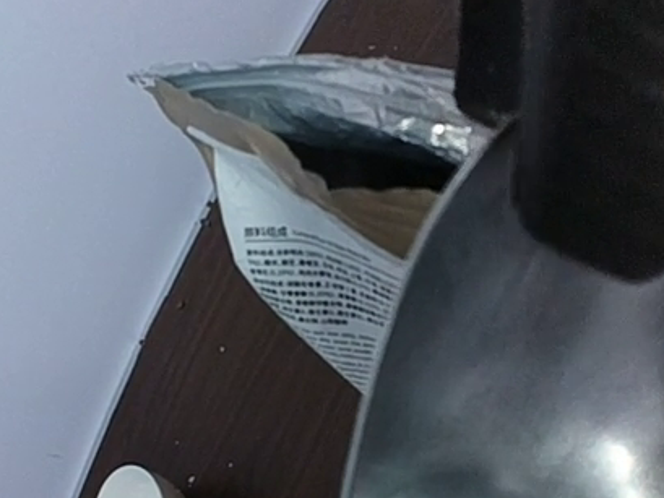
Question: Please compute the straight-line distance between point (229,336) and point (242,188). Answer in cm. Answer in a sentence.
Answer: They're about 34.9 cm apart.

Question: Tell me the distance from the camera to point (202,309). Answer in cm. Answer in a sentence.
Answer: I'd say 59.7 cm.

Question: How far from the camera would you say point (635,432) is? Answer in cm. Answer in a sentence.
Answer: I'd estimate 12.4 cm.

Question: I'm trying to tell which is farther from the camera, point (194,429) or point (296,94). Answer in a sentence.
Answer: Point (194,429) lies farther out.

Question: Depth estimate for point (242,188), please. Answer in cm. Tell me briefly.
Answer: 22.9 cm, roughly.

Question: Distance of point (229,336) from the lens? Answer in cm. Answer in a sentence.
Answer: That's 55.2 cm.

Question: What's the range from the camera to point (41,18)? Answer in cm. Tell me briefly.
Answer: Around 49.9 cm.

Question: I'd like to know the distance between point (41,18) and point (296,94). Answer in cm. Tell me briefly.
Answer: About 50.2 cm, straight-line.

